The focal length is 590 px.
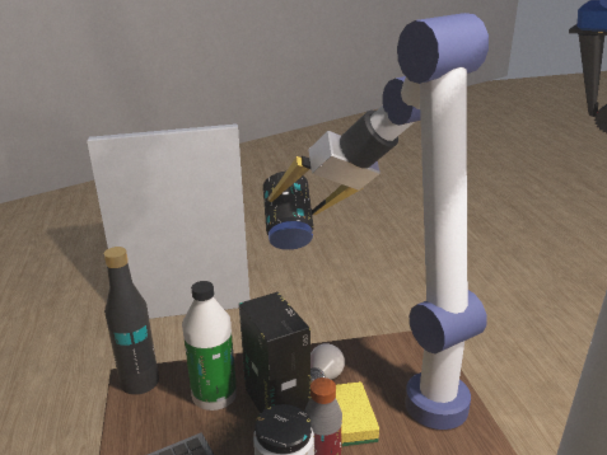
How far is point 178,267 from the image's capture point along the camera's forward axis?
220.7cm

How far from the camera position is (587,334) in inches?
86.38

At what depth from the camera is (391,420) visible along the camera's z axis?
0.821m

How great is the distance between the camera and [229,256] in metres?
2.230

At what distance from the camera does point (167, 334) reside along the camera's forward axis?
2198 mm

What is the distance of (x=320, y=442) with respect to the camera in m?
0.697

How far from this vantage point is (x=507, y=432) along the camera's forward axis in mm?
1781

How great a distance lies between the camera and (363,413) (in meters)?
0.796

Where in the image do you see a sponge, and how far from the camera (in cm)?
(356,414), 79.3 cm

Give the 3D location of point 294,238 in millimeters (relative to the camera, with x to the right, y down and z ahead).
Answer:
(-18, 19, 1032)

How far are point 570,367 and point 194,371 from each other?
1.636 metres

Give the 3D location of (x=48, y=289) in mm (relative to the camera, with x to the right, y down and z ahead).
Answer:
(-1116, 269, 2484)

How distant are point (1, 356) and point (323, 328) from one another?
1.203m

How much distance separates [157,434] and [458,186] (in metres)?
0.517
